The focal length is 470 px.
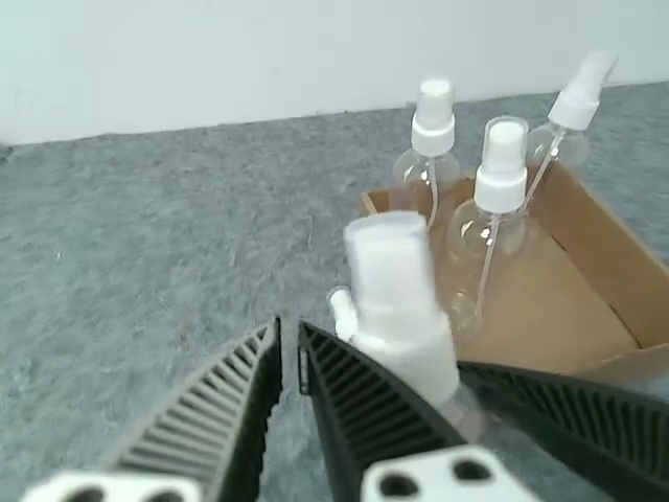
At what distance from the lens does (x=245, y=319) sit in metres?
0.351

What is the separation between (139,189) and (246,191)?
0.334 ft

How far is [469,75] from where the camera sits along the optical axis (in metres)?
0.564

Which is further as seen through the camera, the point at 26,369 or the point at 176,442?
the point at 26,369

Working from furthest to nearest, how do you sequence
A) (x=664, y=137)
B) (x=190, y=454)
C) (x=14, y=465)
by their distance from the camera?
(x=664, y=137) > (x=14, y=465) > (x=190, y=454)

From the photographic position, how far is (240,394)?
9.6 cm

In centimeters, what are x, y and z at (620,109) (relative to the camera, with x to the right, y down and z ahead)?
(31.5, -15.9, 52.0)

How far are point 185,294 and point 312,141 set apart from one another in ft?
0.722

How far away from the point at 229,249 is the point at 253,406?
1.019ft

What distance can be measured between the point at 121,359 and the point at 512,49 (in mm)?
519

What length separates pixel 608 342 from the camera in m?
0.335

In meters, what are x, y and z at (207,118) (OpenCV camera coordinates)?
(-0.145, -0.156, 0.545)

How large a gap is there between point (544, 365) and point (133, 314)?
0.298 meters

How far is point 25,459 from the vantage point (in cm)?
28.7

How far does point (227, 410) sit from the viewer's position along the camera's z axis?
91 mm

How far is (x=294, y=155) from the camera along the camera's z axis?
0.484 meters

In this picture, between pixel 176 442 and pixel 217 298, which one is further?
pixel 217 298

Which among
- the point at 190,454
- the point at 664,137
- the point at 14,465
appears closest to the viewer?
the point at 190,454

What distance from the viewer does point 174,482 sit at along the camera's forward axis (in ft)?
0.233

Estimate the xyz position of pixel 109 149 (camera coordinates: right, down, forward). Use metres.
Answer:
(-0.234, -0.110, 0.494)

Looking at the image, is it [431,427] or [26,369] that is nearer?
[431,427]

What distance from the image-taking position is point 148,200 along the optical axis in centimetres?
44.0

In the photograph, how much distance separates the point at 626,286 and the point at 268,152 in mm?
340
